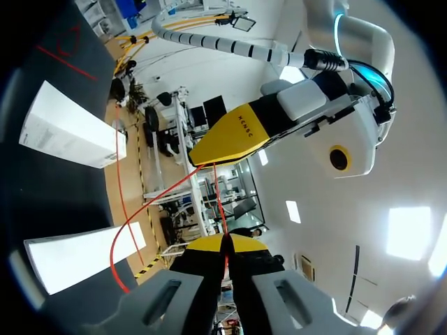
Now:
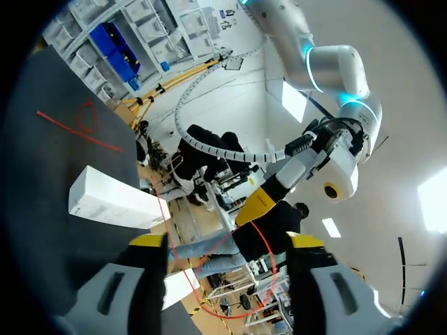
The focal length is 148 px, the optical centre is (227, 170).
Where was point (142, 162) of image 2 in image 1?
[120, 103]
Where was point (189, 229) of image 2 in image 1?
[154, 179]
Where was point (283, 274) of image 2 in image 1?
hidden
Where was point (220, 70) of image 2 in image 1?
[227, 27]
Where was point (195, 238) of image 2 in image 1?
[158, 189]
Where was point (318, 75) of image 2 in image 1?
[343, 39]
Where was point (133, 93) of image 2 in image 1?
[129, 31]
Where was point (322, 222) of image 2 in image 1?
[285, 203]
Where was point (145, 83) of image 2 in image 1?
[145, 23]
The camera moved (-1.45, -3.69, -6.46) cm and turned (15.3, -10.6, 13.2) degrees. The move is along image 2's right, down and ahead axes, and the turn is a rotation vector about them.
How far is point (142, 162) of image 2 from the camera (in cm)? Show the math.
In image 1: (120, 103)
Lens distortion: too large to triangulate
Depth by eye ≈ 185.5 cm
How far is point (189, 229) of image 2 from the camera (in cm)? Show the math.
In image 1: (154, 179)
Lens distortion: too large to triangulate
Depth by eye ≈ 233.2 cm
